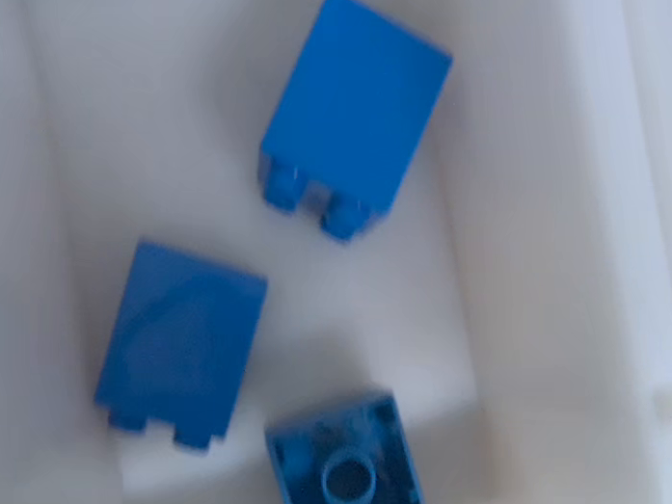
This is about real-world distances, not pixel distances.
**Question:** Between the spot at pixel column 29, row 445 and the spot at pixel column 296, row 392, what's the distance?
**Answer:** About 2.9 in.

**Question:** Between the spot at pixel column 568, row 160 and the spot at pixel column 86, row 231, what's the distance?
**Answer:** About 4.7 in.

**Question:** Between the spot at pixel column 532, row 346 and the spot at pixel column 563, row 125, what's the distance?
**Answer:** About 1.8 in.

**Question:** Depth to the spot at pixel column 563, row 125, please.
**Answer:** About 4.5 in.

